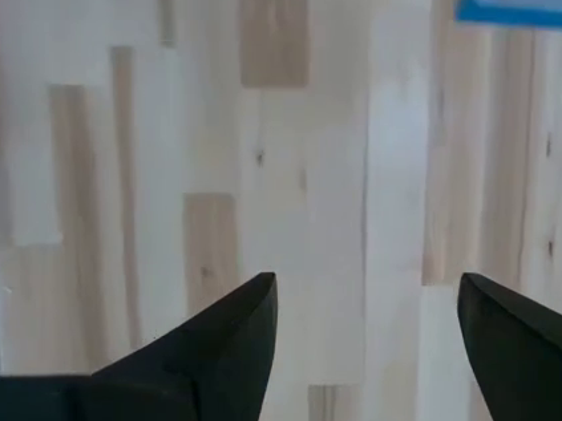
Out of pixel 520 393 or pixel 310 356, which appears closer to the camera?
pixel 520 393

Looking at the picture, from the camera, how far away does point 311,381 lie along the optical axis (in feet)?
1.095

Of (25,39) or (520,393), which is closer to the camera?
(520,393)

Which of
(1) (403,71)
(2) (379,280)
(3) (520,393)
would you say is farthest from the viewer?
(2) (379,280)

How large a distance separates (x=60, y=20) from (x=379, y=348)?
32.5 centimetres

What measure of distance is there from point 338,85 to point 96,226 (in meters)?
0.200

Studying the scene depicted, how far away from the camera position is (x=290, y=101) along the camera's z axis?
30.6 cm

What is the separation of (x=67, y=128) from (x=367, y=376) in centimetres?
28.6

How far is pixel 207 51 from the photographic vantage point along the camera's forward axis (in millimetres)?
305

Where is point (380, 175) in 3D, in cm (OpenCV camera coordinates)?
(7.4, -2.5, 31.0)

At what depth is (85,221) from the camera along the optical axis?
0.324 m

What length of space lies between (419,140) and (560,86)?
0.112 m

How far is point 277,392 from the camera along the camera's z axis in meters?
0.336

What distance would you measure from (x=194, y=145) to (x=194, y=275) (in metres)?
0.095

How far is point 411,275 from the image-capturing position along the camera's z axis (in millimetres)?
319

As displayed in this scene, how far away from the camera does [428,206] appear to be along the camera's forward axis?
311 millimetres

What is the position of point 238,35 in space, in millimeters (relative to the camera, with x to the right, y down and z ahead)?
(-28, -120, 302)

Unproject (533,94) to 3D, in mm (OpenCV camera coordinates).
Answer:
(185, -85, 297)

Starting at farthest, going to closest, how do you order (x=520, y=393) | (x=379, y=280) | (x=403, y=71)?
(x=379, y=280), (x=403, y=71), (x=520, y=393)

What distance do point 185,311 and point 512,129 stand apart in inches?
10.98

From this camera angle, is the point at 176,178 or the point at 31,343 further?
the point at 31,343

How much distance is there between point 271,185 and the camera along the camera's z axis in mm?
315

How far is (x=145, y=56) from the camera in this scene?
307 millimetres
